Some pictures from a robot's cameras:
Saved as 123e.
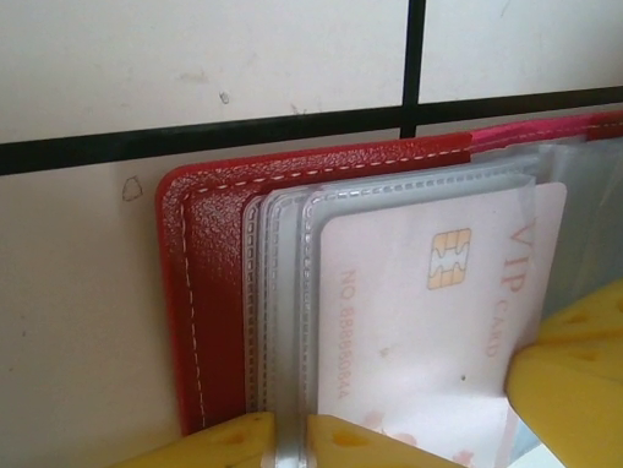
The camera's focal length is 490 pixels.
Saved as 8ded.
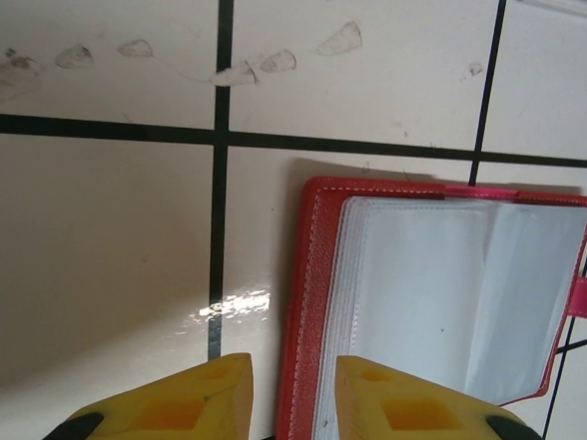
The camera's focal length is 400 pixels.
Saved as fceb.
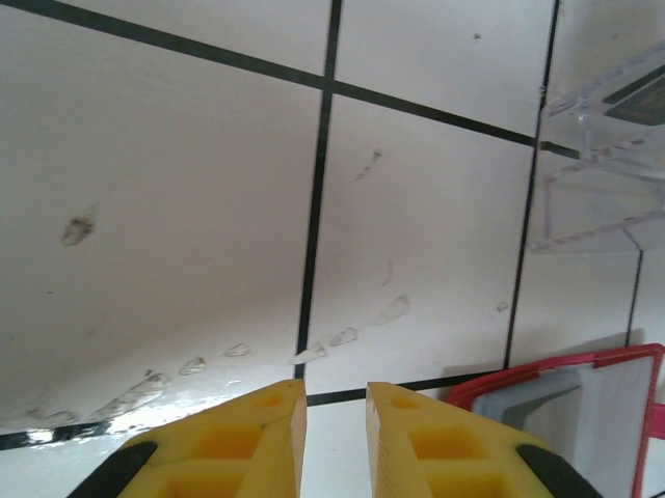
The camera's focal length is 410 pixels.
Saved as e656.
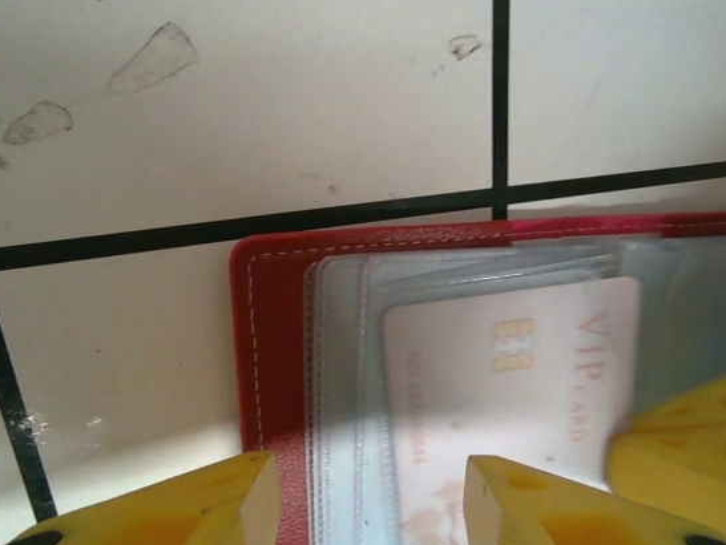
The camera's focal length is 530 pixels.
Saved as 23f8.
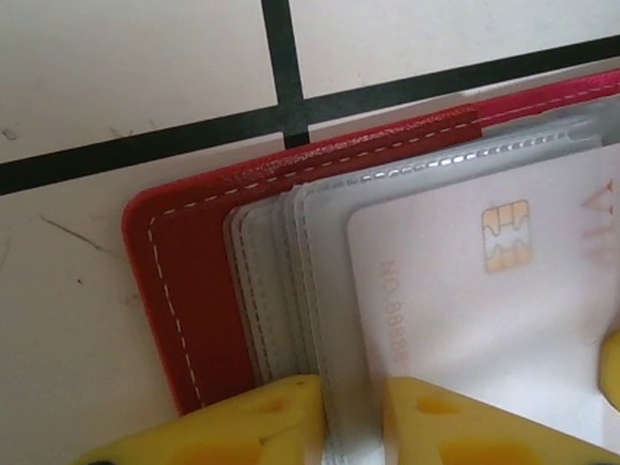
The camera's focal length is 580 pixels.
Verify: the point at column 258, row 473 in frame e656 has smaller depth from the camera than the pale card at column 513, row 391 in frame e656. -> Yes.
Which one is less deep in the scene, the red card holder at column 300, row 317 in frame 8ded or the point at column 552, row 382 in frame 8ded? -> When the red card holder at column 300, row 317 in frame 8ded and the point at column 552, row 382 in frame 8ded are compared by distance to the camera, the closer is the red card holder at column 300, row 317 in frame 8ded.
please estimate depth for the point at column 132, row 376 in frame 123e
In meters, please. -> Measured from the camera, the point at column 132, row 376 in frame 123e is 0.077m away.
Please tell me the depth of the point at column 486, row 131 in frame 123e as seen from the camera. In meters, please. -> The range from the camera to the point at column 486, row 131 in frame 123e is 0.099m.
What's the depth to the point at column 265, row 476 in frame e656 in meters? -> The photo places the point at column 265, row 476 in frame e656 at a depth of 0.083m.
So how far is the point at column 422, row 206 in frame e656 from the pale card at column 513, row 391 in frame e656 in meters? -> The pale card at column 513, row 391 in frame e656 lies at a distance from the point at column 422, row 206 in frame e656 of about 0.045m.
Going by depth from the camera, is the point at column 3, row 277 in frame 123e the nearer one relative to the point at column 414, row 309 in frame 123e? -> Yes.
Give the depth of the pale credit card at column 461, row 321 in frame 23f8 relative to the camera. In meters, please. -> The pale credit card at column 461, row 321 in frame 23f8 has a depth from the camera of 0.095m.
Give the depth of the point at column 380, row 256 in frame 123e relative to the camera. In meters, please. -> Seen from the camera, the point at column 380, row 256 in frame 123e lies at a depth of 0.087m.
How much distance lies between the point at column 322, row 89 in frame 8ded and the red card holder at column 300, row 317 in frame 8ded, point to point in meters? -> The segment joining the point at column 322, row 89 in frame 8ded and the red card holder at column 300, row 317 in frame 8ded has a length of 0.068m.
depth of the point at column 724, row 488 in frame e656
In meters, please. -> In camera coordinates, the point at column 724, row 488 in frame e656 has a depth of 0.090m.
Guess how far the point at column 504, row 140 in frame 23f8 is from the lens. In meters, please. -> Measured from the camera, the point at column 504, row 140 in frame 23f8 is 0.091m away.
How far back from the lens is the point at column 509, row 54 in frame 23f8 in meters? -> Measured from the camera, the point at column 509, row 54 in frame 23f8 is 0.094m away.
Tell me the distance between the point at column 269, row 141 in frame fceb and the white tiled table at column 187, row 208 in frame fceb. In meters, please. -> distance from the point at column 269, row 141 in frame fceb to the white tiled table at column 187, row 208 in frame fceb is roughly 0.030m
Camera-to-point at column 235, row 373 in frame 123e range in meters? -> The depth at the point at column 235, row 373 in frame 123e is 0.083m.
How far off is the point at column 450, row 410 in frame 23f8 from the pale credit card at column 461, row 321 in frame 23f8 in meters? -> The pale credit card at column 461, row 321 in frame 23f8 and the point at column 450, row 410 in frame 23f8 sit about 0.020m from each other.
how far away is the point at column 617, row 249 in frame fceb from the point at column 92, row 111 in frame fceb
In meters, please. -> distance from the point at column 92, row 111 in frame fceb to the point at column 617, row 249 in frame fceb is roughly 0.236m
